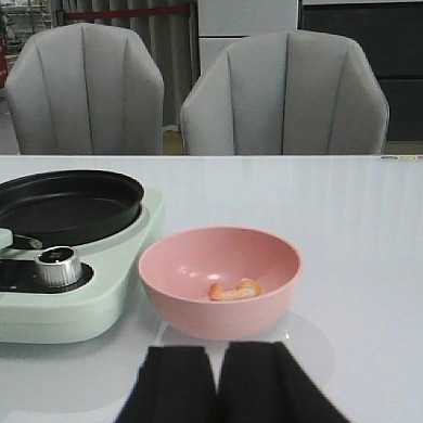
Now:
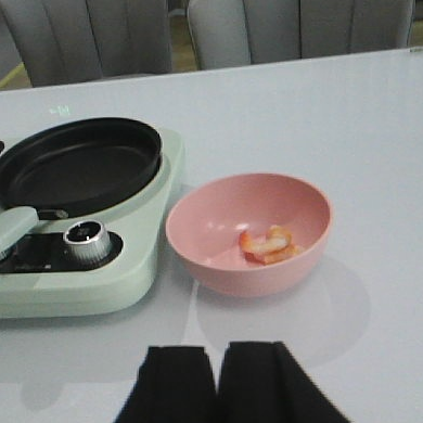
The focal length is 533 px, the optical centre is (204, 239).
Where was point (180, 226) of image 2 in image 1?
[153, 265]
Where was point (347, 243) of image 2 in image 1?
[316, 304]
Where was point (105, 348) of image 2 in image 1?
[60, 380]
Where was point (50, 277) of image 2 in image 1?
[14, 296]
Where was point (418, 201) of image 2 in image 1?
[386, 274]
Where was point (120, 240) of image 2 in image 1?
[91, 270]
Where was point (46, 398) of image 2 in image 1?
out of view
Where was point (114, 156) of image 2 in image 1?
[96, 205]
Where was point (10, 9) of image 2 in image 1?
[14, 95]
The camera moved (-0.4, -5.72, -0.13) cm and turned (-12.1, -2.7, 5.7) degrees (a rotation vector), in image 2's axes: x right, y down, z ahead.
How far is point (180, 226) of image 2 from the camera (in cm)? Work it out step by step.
Match in image 1: (153, 265)
Lens distortion: small
Corrected for the turn = (153, 265) rotated by (12.1, 2.7, -5.7) degrees = (175, 156)
Shift in y = 156 − 226 = -70 px
Pixels from centre = 156 − 239 = -83 px
Depth = (focal length × move down − pixels from centre × move ahead) ÷ shift = (533 × (-5.72) − (-83) × (-0.13)) ÷ (-70) = (-3048.76 − 10.79) ÷ (-70) = -3059.55 ÷ (-70) = 43.7 cm
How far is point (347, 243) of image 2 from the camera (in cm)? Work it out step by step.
Match in image 1: (316, 304)
Lens distortion: small
Corrected for the turn = (316, 304) rotated by (12.1, 2.7, -5.7) degrees = (343, 178)
Shift in y = 178 − 243 = -65 px
Pixels from centre = 178 − 239 = -61 px
Depth = (focal length × move down − pixels from centre × move ahead) ÷ shift = (533 × (-5.72) − (-61) × (-0.13)) ÷ (-65) = (-3048.76 − 7.93) ÷ (-65) = -3056.69 ÷ (-65) = 47.0 cm
